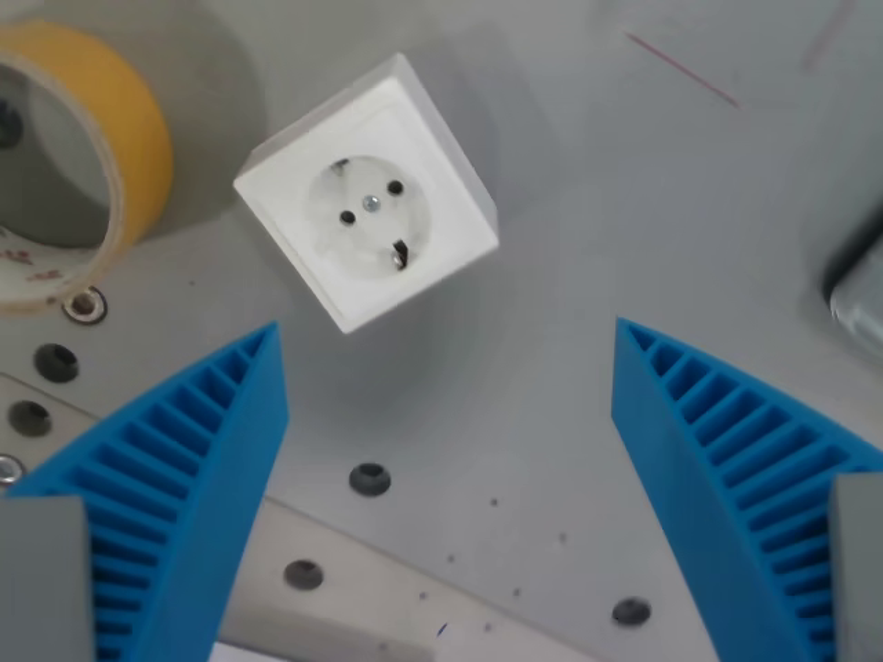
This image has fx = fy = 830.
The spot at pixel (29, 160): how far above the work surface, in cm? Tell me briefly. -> Its height is 0 centimetres.
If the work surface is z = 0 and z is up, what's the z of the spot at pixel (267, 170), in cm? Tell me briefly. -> It's 5 centimetres up.
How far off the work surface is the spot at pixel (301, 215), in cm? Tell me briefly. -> It's 5 centimetres up.
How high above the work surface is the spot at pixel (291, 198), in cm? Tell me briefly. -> It's 5 centimetres up.
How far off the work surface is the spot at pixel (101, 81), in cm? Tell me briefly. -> It's 3 centimetres up.
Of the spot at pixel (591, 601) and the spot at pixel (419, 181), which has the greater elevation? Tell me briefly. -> The spot at pixel (419, 181) is higher.
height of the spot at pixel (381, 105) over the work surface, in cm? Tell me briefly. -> Its height is 5 centimetres.
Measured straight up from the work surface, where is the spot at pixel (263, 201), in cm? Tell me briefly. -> It's 5 centimetres up.
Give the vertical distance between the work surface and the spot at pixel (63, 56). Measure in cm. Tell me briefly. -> Its height is 3 centimetres.
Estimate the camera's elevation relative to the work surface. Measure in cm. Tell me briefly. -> The camera is at 30 centimetres.
